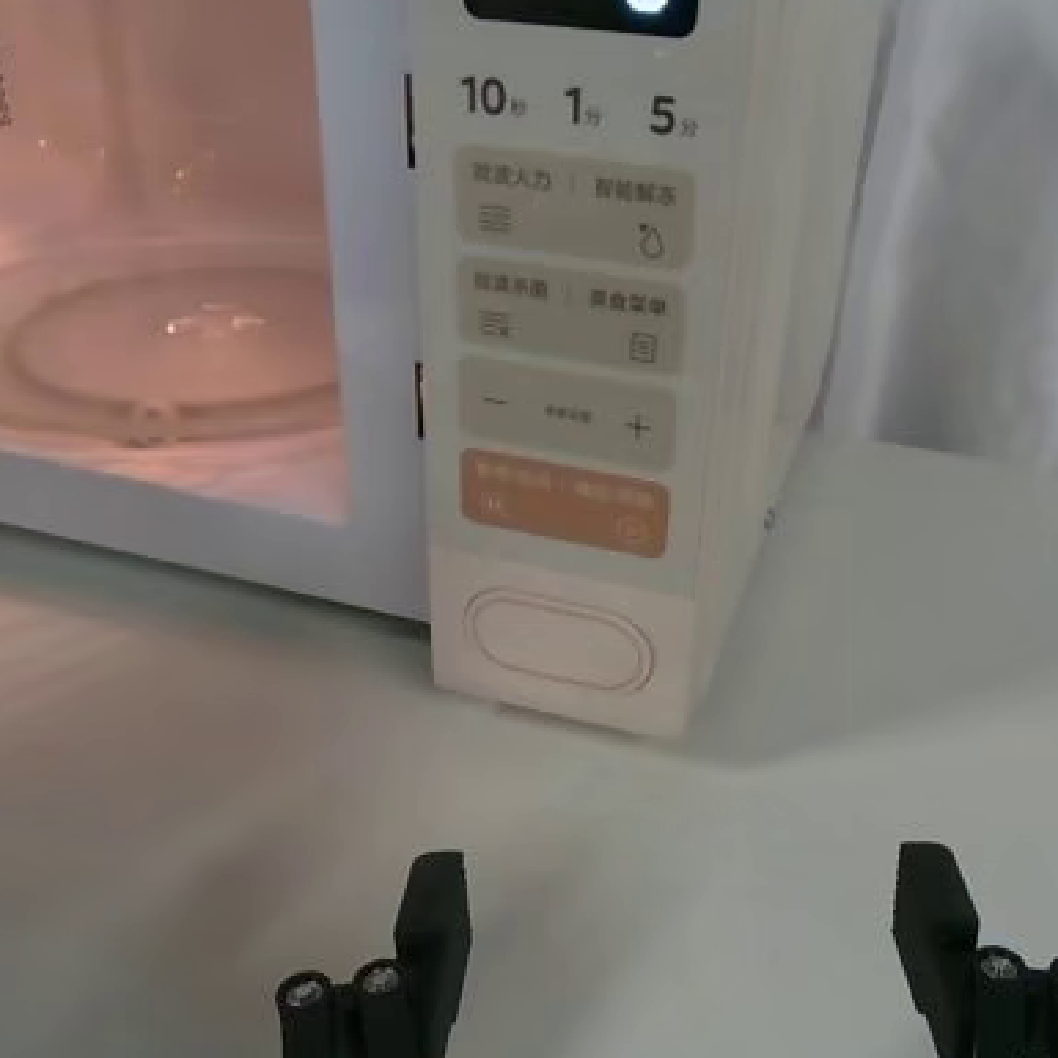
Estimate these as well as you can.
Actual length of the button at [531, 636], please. ~5.7 cm.
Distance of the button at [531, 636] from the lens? ~31.9 cm.
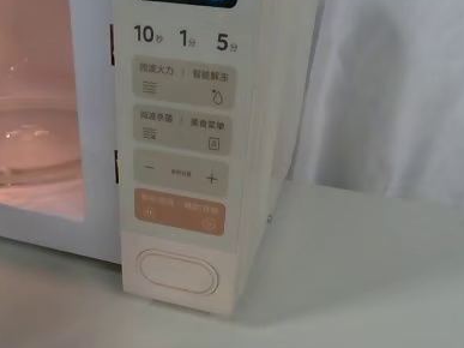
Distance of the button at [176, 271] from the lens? ~31.7 cm.
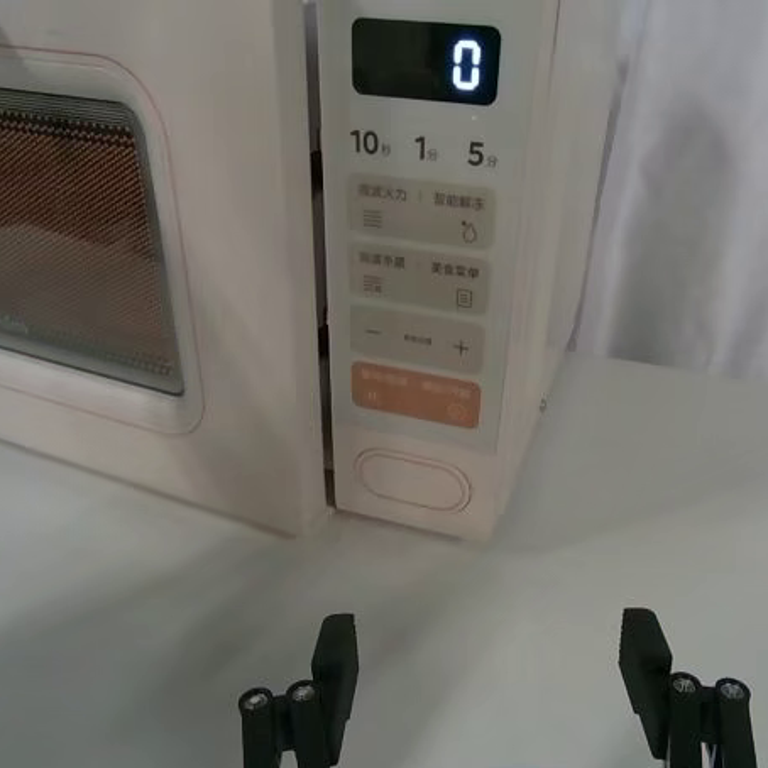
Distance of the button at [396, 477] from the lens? ~31.8 cm.
